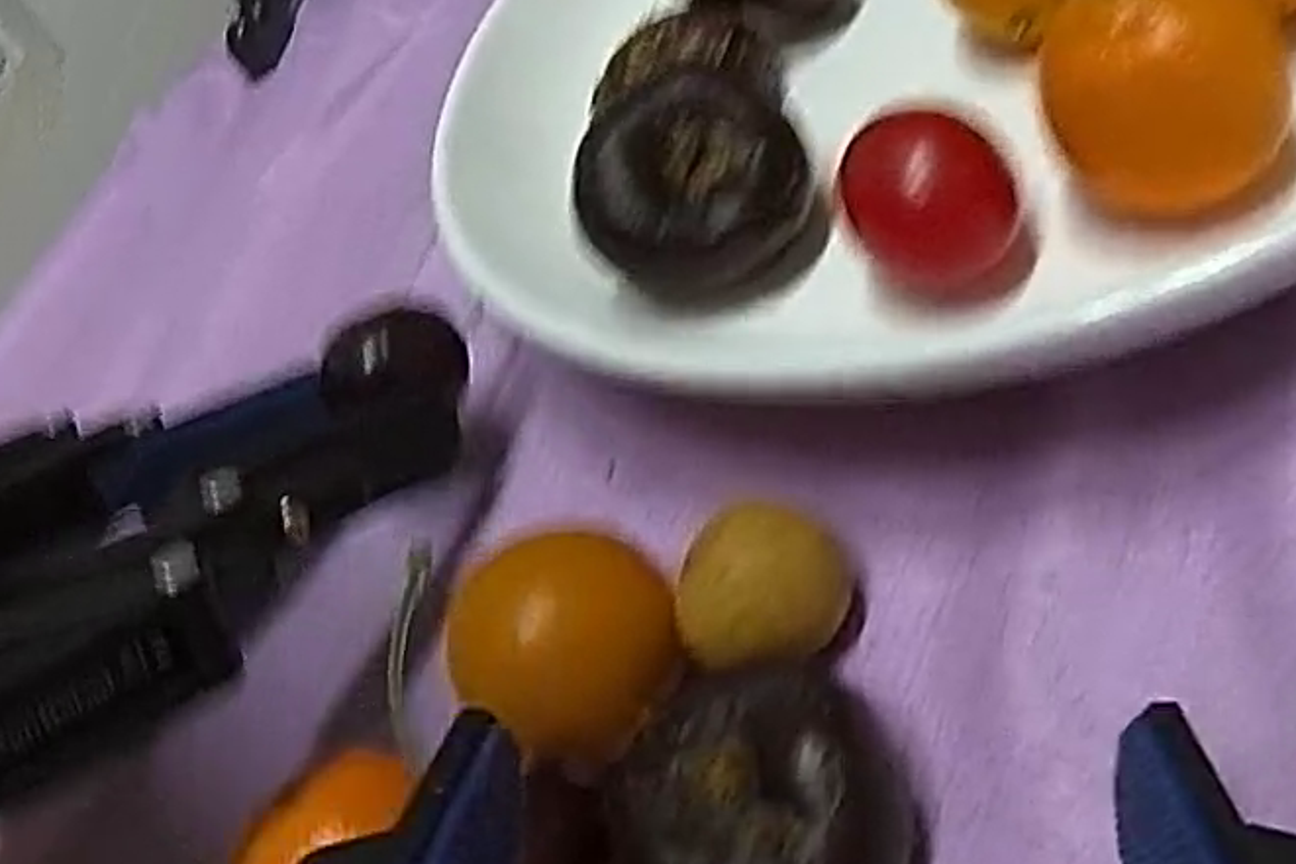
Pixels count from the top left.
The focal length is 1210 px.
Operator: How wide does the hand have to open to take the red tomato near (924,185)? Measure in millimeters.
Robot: Approximately 26 millimeters.
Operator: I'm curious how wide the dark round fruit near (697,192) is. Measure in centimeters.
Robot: It's about 4 centimeters across.
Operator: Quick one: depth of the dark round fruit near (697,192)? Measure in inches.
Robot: Roughly 8 inches from the viewpoint.
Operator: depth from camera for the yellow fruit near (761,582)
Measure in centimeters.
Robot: The depth is 17 centimeters.
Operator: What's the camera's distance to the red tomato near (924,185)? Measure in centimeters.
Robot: About 18 centimeters.
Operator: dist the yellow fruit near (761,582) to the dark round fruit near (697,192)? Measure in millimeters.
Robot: Estimated: 74 millimeters.
